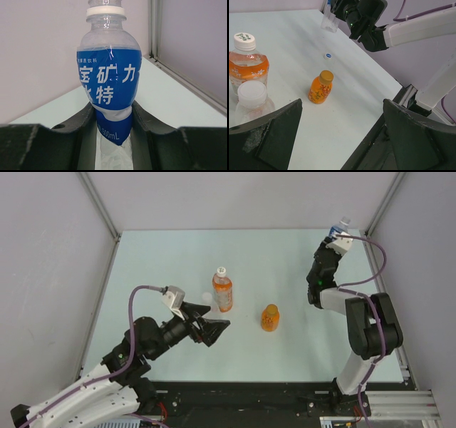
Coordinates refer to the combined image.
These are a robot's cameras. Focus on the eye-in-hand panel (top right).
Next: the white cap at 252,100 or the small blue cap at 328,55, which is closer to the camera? The white cap.
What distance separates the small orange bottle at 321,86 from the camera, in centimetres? 40 centimetres.
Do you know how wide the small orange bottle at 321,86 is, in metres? 0.06 metres.
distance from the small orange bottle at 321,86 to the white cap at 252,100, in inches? 9 inches.
